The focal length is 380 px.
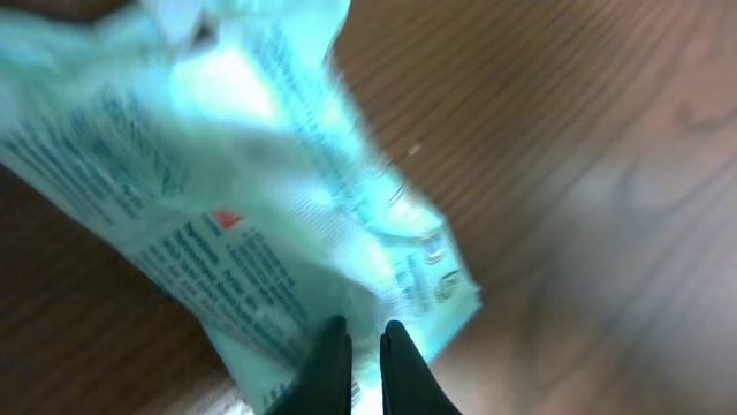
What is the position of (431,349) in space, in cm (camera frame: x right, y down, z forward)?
(2.1, 5.0, 13.2)

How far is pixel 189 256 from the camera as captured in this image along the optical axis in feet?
0.30

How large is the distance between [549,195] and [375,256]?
0.293ft

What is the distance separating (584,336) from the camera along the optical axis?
6.66 inches

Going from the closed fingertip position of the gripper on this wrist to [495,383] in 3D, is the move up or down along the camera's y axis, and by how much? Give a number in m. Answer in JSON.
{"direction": "down", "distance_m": 0.035}

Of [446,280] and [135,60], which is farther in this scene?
[446,280]

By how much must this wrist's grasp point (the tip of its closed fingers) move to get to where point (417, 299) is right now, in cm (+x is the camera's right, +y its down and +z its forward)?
(1.6, -0.3, 3.0)

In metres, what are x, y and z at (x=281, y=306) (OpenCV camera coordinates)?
(-0.024, 0.027, 0.101)

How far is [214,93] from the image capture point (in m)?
0.09

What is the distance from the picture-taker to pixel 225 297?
0.317 ft

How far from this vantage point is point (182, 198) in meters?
0.09

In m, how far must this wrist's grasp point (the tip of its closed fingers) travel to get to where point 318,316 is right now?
0.02

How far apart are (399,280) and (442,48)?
0.09 m

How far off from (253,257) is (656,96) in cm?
21.8

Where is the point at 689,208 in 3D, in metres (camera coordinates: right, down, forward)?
(0.179, 0.000, 0.208)

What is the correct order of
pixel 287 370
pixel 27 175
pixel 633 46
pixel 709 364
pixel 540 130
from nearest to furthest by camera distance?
pixel 27 175, pixel 287 370, pixel 540 130, pixel 633 46, pixel 709 364

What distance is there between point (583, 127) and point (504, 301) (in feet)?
0.29

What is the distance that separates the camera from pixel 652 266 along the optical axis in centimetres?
19.2

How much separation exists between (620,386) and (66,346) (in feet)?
0.73

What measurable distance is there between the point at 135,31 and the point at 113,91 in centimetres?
1.6

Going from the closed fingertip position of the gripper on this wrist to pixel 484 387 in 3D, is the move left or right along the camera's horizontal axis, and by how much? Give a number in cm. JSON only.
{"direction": "right", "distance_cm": 4.5}

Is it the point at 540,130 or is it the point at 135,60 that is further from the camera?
the point at 540,130

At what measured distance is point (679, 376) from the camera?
203 mm

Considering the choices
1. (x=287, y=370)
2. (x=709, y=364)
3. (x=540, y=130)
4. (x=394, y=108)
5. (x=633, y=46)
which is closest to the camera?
(x=287, y=370)

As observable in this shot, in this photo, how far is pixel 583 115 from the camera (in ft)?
0.56

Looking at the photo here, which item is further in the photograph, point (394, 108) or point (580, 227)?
point (580, 227)

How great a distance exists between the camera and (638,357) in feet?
0.61
